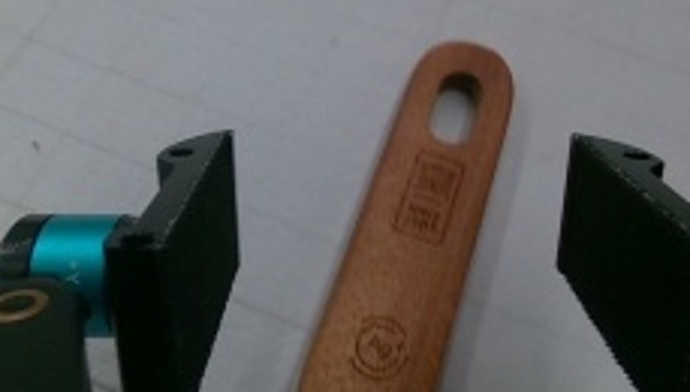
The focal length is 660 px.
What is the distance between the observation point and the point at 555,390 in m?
0.136

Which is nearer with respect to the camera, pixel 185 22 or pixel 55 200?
pixel 55 200

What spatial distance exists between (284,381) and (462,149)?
6.4 centimetres

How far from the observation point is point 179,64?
0.162 meters

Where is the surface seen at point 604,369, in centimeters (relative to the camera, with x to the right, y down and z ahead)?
(5.3, 3.6, 13.8)

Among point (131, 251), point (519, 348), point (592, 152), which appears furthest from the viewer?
point (519, 348)

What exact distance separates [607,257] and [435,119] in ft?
0.248

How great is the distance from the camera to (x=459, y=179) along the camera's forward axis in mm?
147

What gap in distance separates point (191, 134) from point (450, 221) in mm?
64

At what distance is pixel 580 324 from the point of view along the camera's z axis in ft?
0.464

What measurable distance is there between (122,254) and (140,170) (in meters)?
0.082

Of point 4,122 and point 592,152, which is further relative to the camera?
point 4,122

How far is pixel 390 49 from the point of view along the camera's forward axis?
167 millimetres

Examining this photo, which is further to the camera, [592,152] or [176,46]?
[176,46]

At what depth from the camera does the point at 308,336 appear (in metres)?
0.137

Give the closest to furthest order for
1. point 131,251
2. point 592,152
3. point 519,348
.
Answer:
1. point 131,251
2. point 592,152
3. point 519,348

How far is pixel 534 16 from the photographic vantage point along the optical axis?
174 millimetres

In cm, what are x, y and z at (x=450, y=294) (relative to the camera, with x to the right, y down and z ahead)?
(2.2, 2.0, 13.7)

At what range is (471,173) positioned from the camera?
5.82 inches

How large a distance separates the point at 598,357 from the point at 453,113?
0.064m

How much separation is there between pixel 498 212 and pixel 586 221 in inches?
2.15

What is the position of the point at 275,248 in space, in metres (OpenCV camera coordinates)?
(-0.015, 0.011, 0.144)

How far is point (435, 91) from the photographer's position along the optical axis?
157 millimetres
